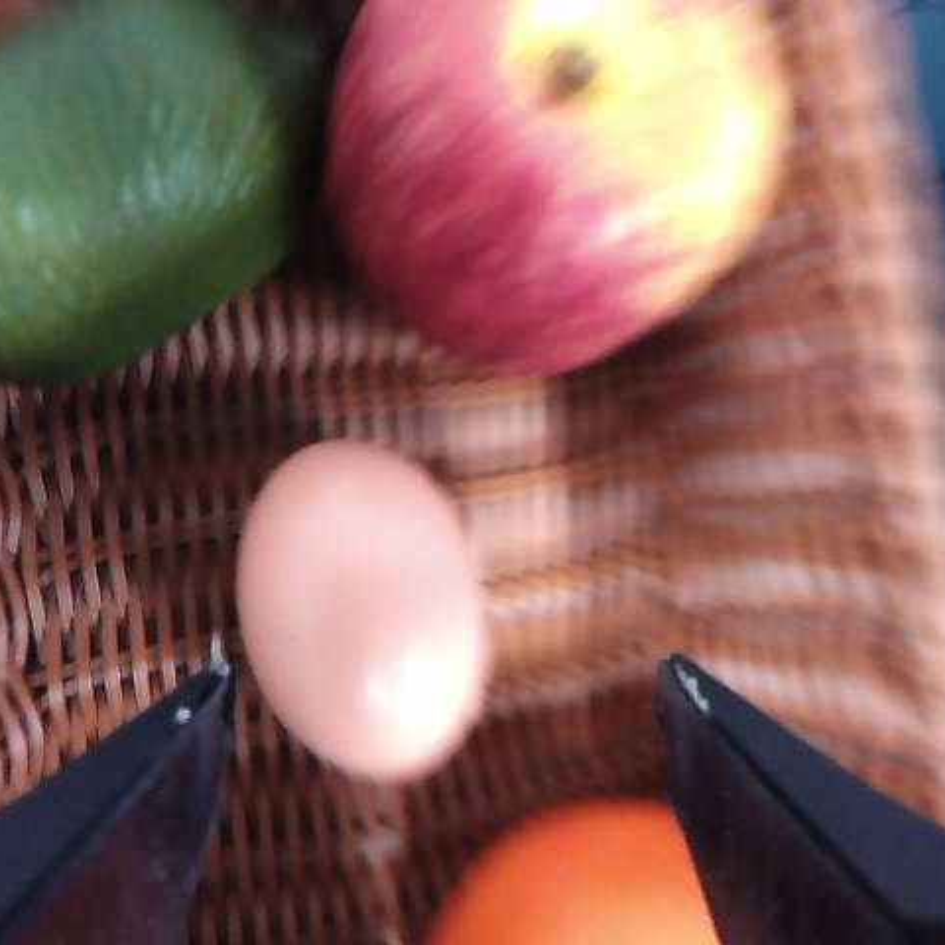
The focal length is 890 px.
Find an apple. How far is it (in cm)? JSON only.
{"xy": [560, 170], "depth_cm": 12.1}
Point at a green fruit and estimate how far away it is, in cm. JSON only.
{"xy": [69, 188], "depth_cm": 12.7}
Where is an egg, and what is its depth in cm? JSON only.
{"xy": [361, 609], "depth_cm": 14.6}
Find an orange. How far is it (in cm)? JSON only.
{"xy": [579, 875], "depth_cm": 14.7}
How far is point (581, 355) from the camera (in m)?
0.15
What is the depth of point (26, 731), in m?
0.17
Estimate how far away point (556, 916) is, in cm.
14.0
